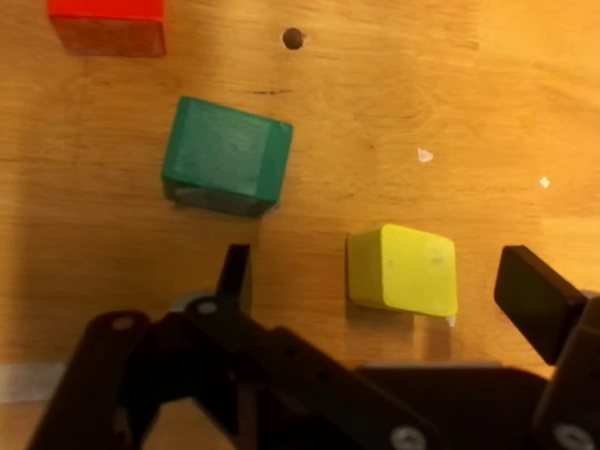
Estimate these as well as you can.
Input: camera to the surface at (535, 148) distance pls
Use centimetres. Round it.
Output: The camera is 22 cm from the surface at (535, 148).
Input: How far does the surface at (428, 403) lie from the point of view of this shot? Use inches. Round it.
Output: Maybe 3 in.
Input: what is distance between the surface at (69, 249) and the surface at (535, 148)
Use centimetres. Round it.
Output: Approximately 21 cm.
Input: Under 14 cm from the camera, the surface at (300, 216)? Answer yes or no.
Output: No.
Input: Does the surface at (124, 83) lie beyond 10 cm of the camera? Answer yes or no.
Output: Yes.
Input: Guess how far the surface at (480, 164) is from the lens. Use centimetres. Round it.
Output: 21 cm, roughly.
